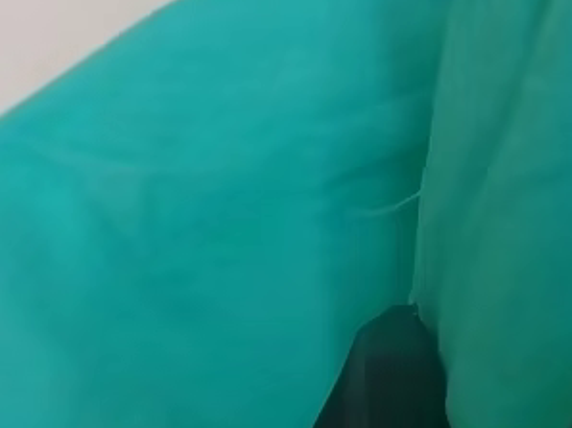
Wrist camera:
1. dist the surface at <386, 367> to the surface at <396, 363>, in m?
They're about 0.001 m apart.
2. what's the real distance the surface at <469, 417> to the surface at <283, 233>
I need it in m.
I'd say 0.059 m.
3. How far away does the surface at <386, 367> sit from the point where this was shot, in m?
It's 0.068 m away.
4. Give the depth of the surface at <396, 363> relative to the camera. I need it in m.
About 0.068 m from the camera.
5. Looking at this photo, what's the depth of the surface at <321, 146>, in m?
That's 0.122 m.
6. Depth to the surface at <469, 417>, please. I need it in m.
Roughly 0.064 m from the viewpoint.
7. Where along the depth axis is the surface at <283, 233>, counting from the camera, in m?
Somewhere near 0.119 m.
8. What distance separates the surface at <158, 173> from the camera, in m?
Somewhere near 0.127 m.
